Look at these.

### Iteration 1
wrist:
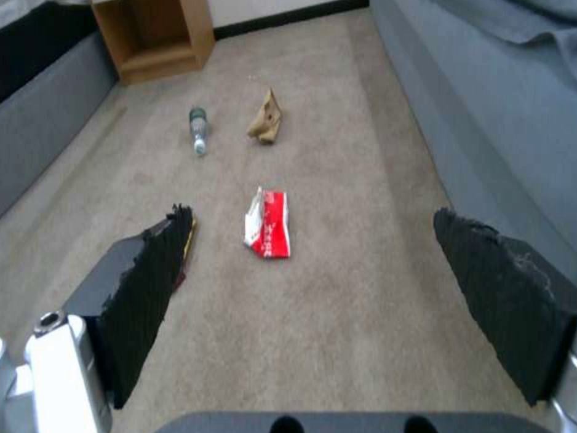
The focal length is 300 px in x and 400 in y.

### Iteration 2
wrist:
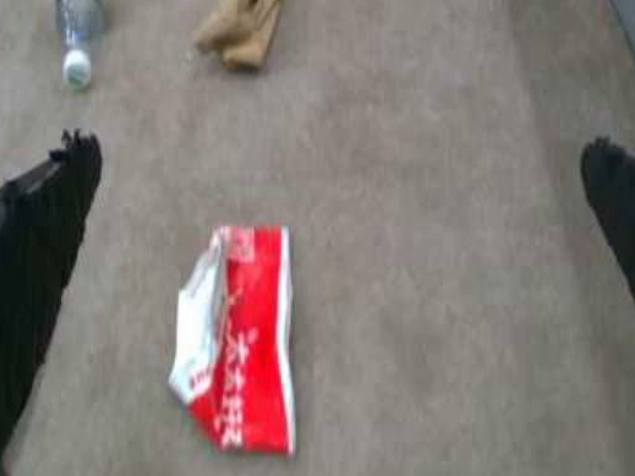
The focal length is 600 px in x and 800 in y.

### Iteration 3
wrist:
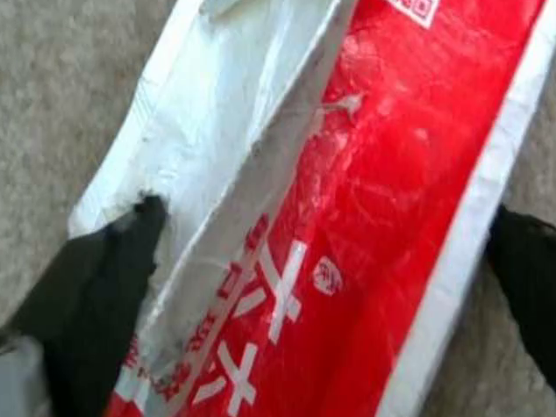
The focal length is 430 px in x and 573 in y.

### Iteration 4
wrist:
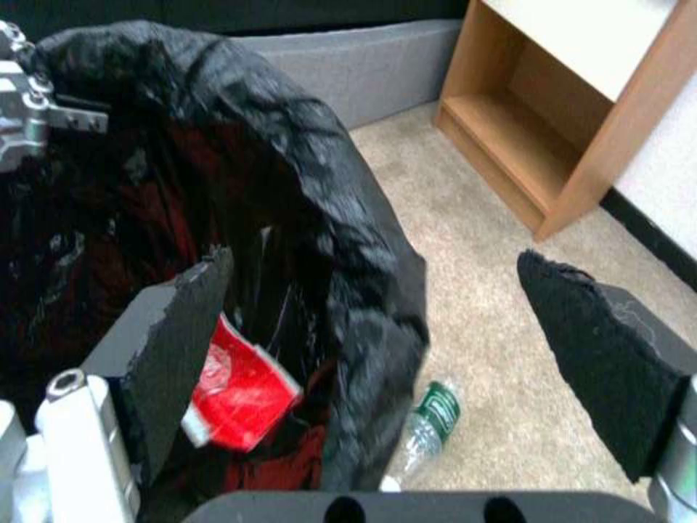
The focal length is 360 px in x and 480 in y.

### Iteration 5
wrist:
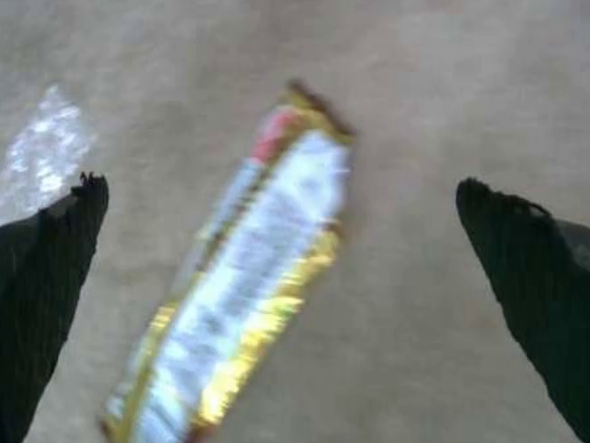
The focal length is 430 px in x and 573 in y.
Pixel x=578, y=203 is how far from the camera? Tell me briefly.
Pixel x=578, y=203 is at a depth of 25.2 cm.
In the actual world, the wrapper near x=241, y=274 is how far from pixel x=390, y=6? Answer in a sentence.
As the crow flies, the wrapper near x=241, y=274 to pixel x=390, y=6 is 15.3 cm.
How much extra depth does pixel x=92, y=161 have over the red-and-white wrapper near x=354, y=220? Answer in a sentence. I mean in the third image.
The additional distance from the camera to pixel x=92, y=161, beyond the red-and-white wrapper near x=354, y=220, is 2.2 cm.
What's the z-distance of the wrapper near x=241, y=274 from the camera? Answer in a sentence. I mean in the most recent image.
Measured from the camera, the wrapper near x=241, y=274 is 26.0 cm away.
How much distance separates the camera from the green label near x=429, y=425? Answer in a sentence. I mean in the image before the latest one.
By my estimate, the green label near x=429, y=425 is 50.1 cm from the camera.
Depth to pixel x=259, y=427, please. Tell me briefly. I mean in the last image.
Along the camera's viewing axis, pixel x=259, y=427 is 25.2 cm out.
